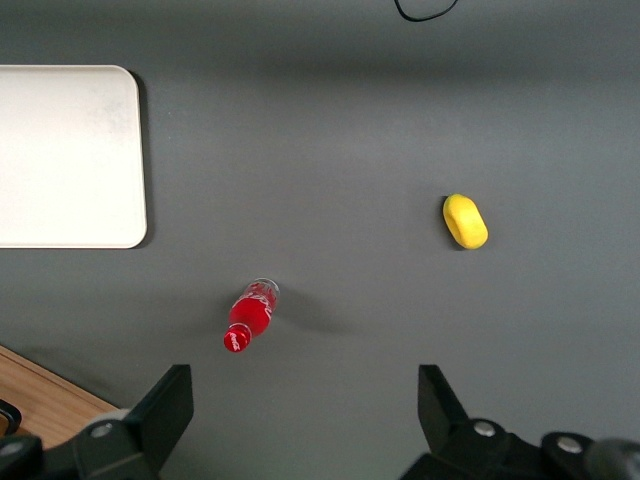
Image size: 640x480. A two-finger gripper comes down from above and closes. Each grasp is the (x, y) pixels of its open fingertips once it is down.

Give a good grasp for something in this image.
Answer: [[222, 321], [260, 340]]

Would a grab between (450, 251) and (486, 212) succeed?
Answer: Yes

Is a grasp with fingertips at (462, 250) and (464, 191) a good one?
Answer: Yes

